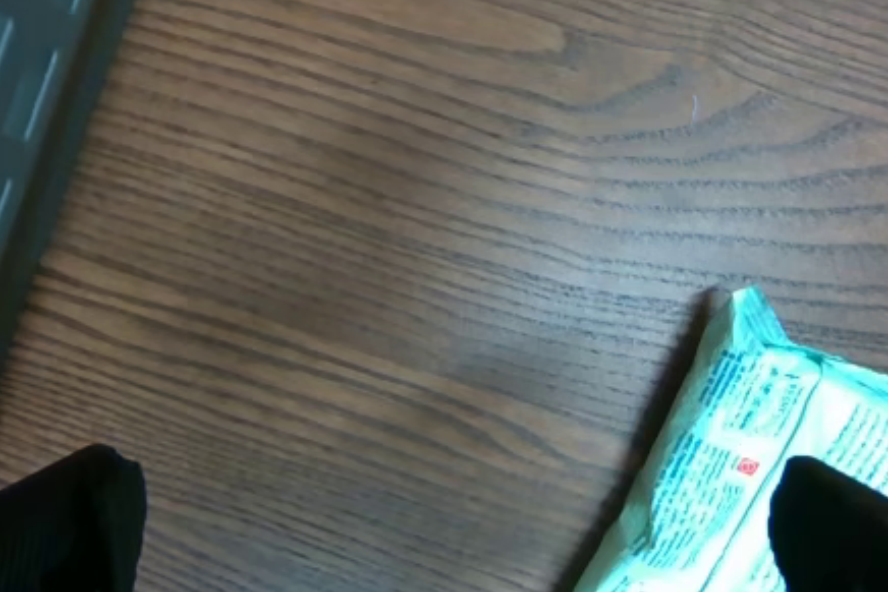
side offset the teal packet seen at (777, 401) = Right by 9.1 centimetres.
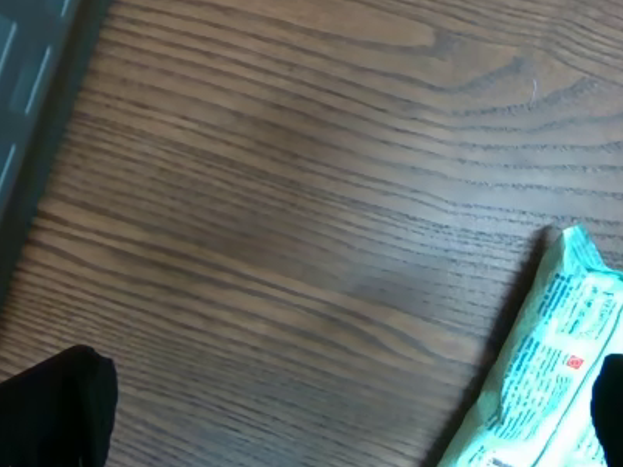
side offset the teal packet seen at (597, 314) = Right by 9.2 centimetres.
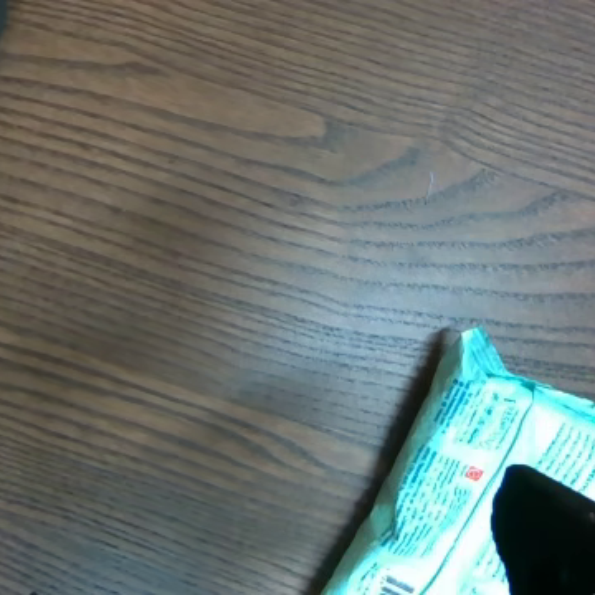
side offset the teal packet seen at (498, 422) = Right by 9.2 centimetres.
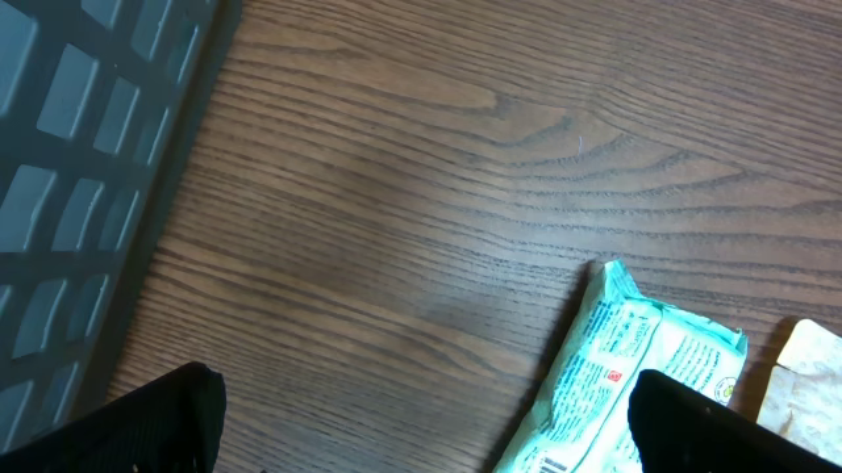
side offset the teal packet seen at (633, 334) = Right by 9.1 centimetres.
